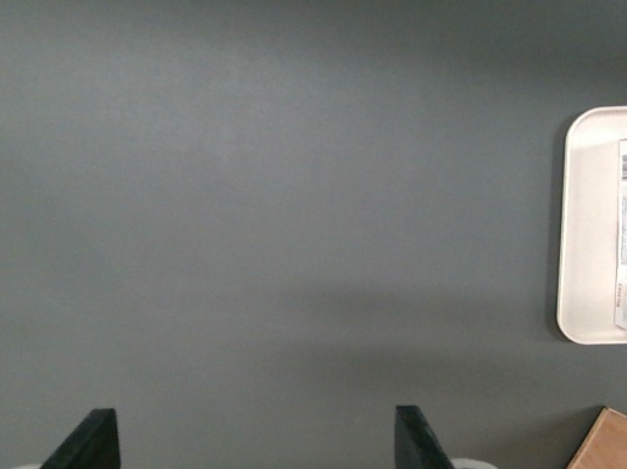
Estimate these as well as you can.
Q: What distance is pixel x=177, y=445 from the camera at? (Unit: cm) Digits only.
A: 58.1
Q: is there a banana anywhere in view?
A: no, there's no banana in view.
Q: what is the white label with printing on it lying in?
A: in the pale tray
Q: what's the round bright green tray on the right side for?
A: the tray on the right isn't green or round, it's a pale cream one with straight sides and rounded corners.
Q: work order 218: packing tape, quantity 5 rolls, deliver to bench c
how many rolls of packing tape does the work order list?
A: 5 rolls
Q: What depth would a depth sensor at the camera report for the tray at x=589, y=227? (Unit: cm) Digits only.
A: 55.2
